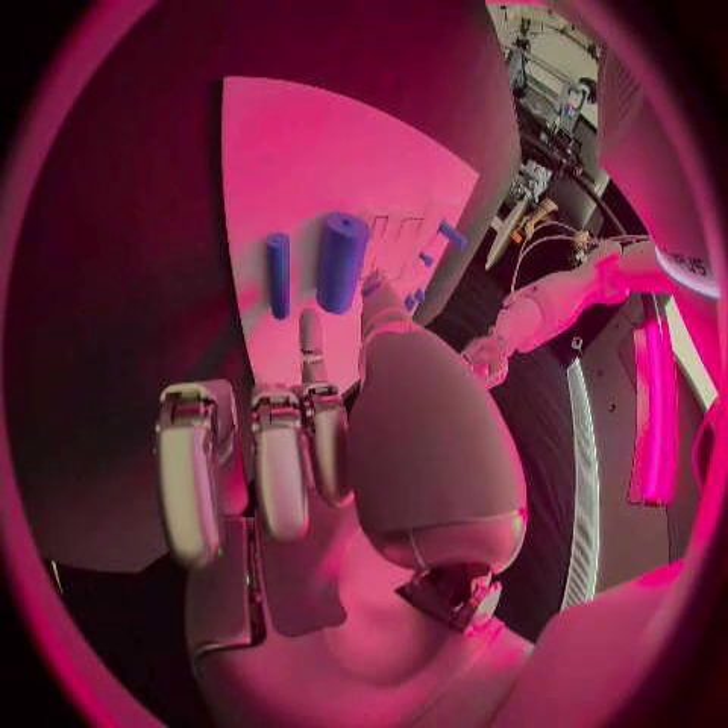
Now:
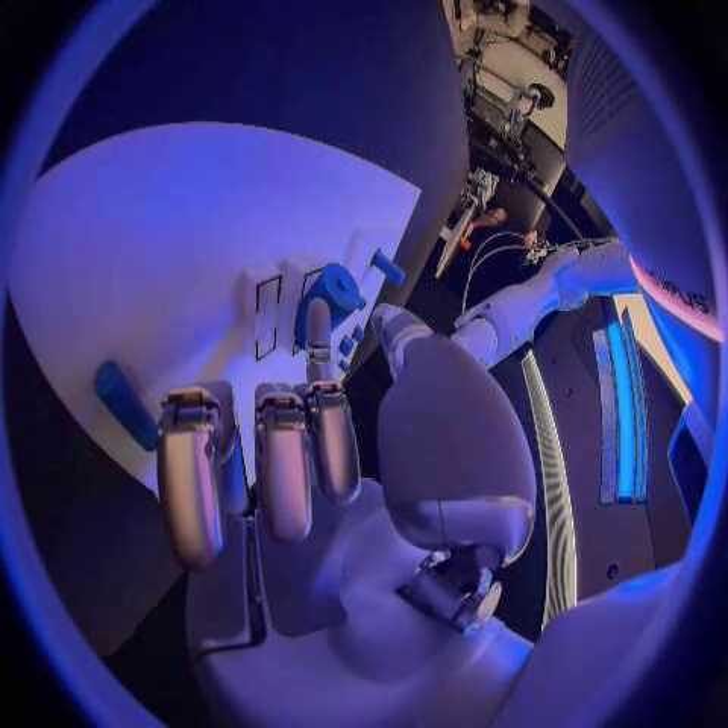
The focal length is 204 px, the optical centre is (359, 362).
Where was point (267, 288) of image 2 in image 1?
[378, 219]
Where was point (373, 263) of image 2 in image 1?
[440, 228]
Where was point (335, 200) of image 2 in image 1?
[421, 170]
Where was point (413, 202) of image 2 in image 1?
[472, 183]
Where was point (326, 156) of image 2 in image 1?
[419, 137]
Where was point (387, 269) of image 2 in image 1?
[451, 235]
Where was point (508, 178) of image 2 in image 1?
[557, 172]
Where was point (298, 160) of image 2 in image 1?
[403, 136]
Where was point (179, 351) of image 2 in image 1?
[312, 246]
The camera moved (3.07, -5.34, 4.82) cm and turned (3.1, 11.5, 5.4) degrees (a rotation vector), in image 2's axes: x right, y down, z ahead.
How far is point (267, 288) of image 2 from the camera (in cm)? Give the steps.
Same point in image 1: (378, 219)
Lens distortion: too large to triangulate
Depth by eye: about 11.4 cm
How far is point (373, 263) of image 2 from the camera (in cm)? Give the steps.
Same point in image 1: (440, 228)
Lens distortion: too large to triangulate
Depth by eye: about 24.1 cm
